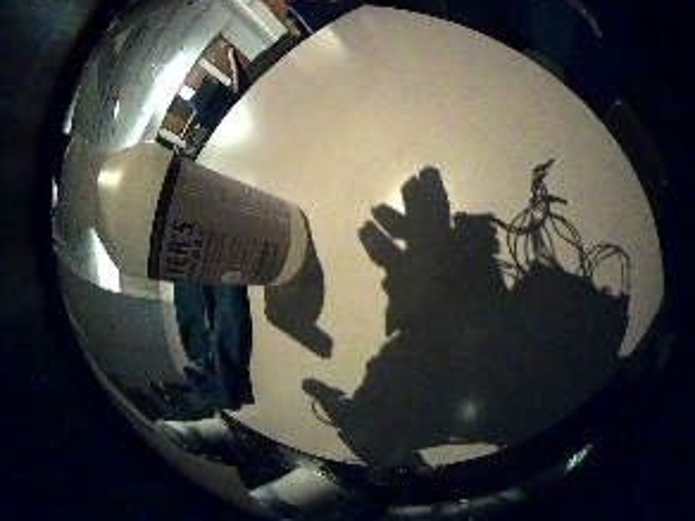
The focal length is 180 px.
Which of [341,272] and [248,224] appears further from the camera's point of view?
[341,272]

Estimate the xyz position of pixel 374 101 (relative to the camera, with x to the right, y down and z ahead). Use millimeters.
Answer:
(22, -157, 130)

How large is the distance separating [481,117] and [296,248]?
0.182m

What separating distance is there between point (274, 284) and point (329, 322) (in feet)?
0.184

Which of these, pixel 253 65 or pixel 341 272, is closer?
pixel 341 272

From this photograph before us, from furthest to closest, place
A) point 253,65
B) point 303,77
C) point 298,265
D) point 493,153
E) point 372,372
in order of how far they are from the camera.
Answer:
point 253,65 → point 303,77 → point 298,265 → point 372,372 → point 493,153

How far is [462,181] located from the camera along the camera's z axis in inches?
3.70

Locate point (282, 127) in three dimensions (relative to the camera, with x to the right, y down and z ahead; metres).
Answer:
(-0.105, -0.184, 0.208)

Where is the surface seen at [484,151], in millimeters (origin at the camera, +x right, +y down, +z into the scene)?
(94, -70, 84)

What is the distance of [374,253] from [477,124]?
126mm

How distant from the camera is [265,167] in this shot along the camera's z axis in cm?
21.2

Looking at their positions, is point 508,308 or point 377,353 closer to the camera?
point 508,308

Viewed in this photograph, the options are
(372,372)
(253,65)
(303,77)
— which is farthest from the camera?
(253,65)

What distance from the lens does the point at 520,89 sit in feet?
0.181

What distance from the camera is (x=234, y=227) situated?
0.097 metres

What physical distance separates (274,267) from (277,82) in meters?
0.429

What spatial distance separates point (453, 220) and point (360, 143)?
10.5 cm

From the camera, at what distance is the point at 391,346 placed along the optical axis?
0.119 metres

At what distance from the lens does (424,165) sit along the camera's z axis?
107 mm

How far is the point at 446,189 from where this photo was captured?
0.328ft

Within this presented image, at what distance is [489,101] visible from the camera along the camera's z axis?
0.074 m

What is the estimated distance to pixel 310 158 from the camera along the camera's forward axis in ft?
0.549

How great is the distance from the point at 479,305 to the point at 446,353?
37 mm
